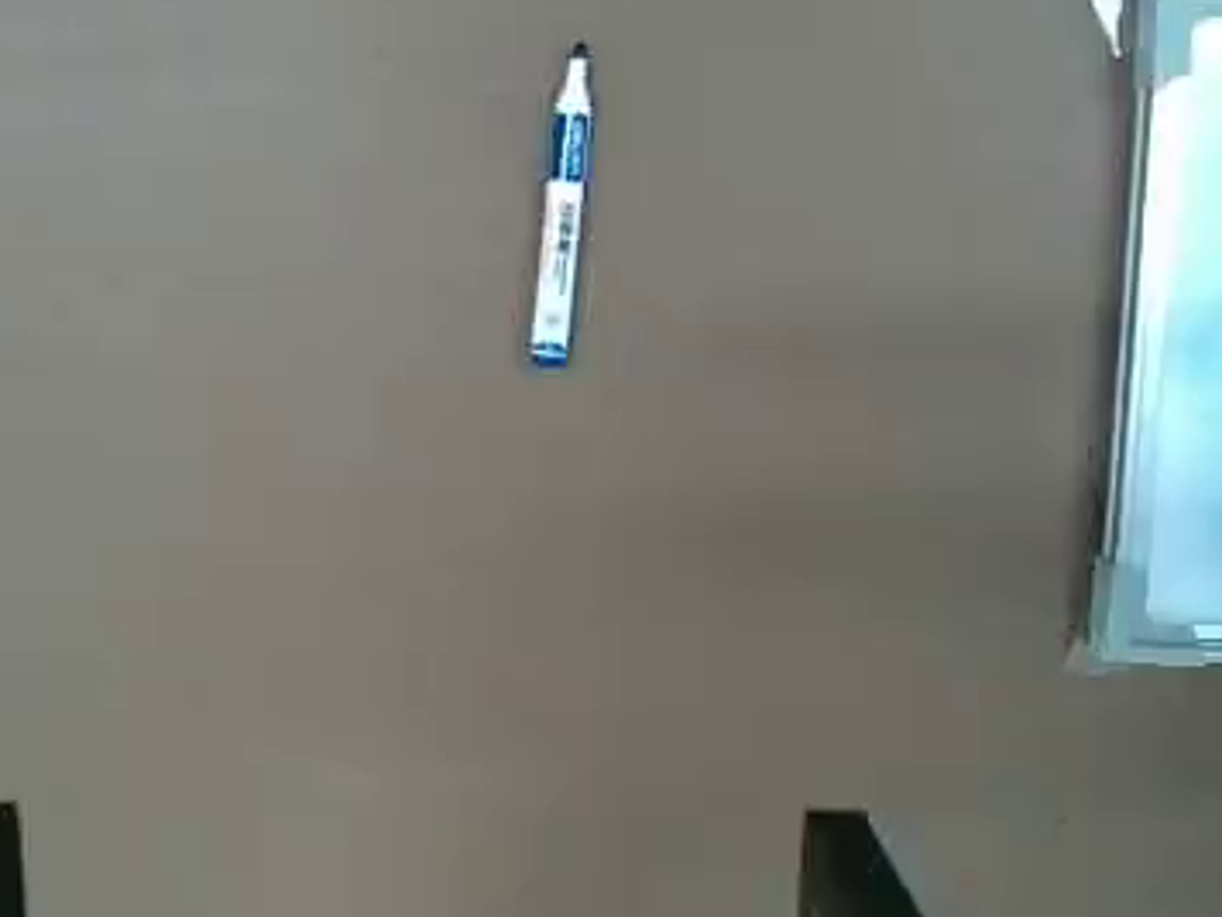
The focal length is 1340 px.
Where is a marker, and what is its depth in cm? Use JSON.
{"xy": [571, 111], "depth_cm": 56.3}
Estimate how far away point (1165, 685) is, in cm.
60.0
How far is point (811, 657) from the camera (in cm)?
60.3
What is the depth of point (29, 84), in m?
0.57
